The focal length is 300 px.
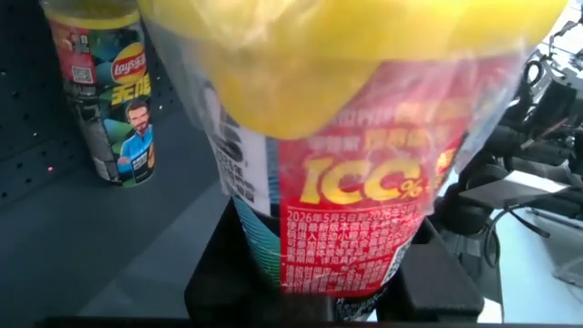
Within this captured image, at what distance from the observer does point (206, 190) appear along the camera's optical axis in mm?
395

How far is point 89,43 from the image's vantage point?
248 mm

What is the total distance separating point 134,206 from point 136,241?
0.050m

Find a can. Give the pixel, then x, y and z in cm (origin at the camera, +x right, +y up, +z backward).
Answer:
(109, 100), at (-17.9, 6.5, -29.0)

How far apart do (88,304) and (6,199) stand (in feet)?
0.511

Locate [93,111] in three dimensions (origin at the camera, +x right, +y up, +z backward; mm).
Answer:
(-194, 54, -289)

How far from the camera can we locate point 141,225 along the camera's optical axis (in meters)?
0.334

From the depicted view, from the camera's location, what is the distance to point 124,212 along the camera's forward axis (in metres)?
0.340

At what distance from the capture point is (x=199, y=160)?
1.417 feet

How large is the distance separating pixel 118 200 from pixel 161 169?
0.227 ft

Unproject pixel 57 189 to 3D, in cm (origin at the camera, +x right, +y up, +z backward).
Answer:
(-27.0, -2.7, -33.9)

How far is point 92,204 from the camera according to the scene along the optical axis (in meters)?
0.336

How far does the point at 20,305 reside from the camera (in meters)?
0.251

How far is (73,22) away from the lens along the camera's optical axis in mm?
236

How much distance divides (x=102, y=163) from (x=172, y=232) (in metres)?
0.113
